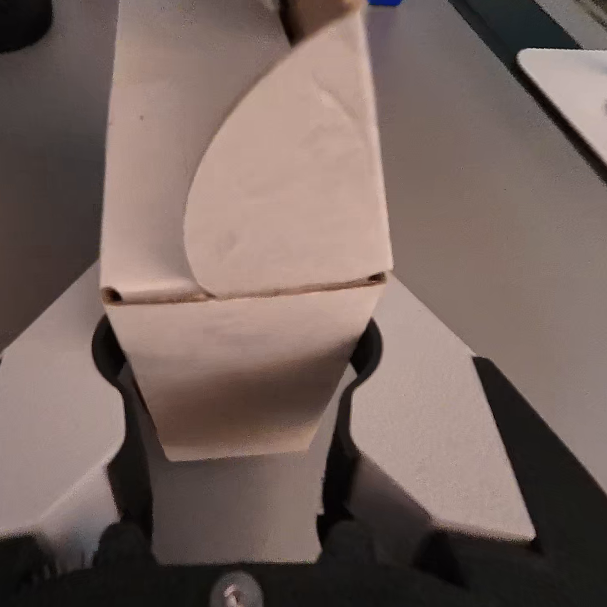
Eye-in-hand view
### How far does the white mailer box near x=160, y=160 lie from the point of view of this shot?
9 cm

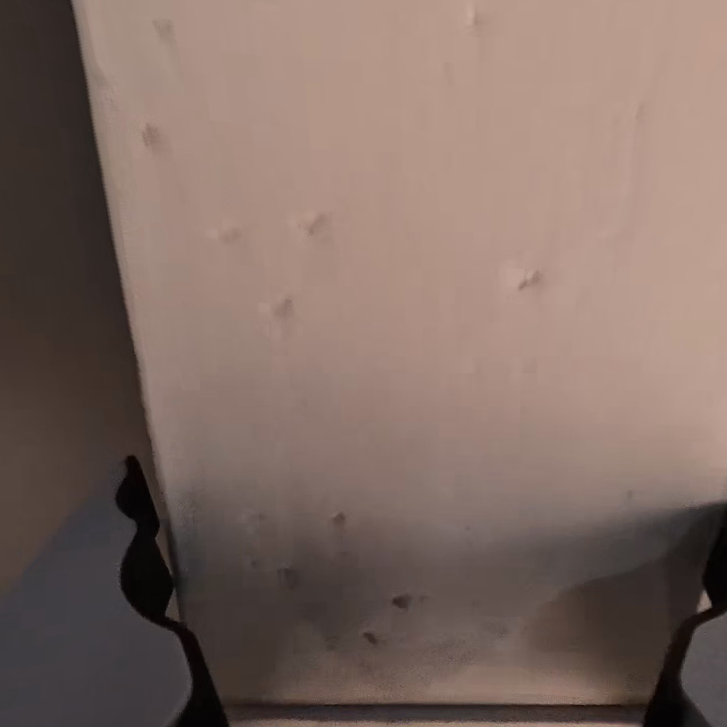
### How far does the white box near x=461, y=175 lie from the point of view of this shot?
9 cm

